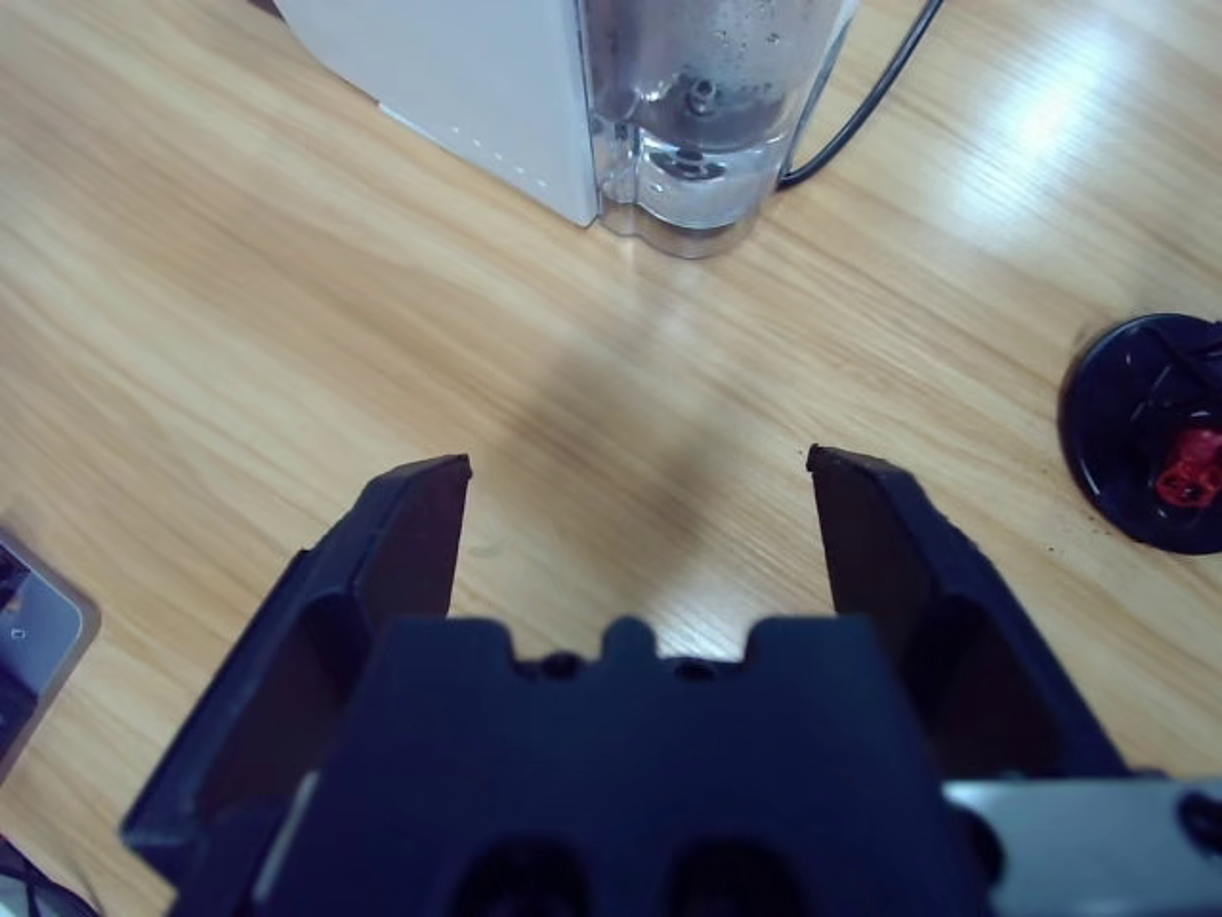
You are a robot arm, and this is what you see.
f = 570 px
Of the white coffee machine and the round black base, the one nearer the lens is the white coffee machine.
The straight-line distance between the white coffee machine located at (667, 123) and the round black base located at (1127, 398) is 23 cm.
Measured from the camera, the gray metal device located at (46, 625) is 24 cm away.
